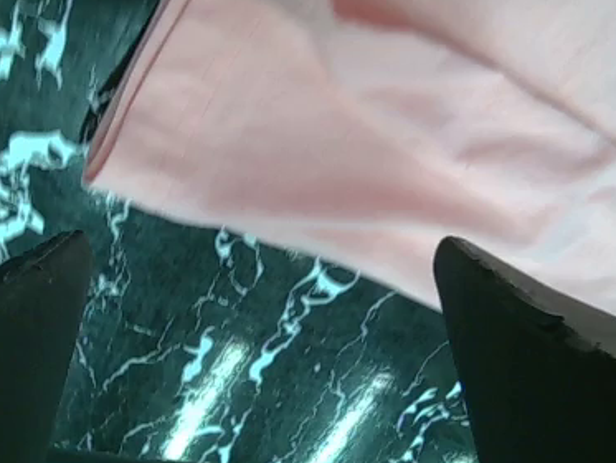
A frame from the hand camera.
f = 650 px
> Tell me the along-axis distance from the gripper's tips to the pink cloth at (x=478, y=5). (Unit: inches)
Approx. 4.9 in.
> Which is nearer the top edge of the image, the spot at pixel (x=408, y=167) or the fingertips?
The spot at pixel (x=408, y=167) is closer to the top edge than the fingertips.
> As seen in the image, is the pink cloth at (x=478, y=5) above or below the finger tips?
The pink cloth at (x=478, y=5) appears above the finger tips in the image.
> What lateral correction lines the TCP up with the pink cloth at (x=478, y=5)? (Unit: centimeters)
Probably 8.1 cm to the right.
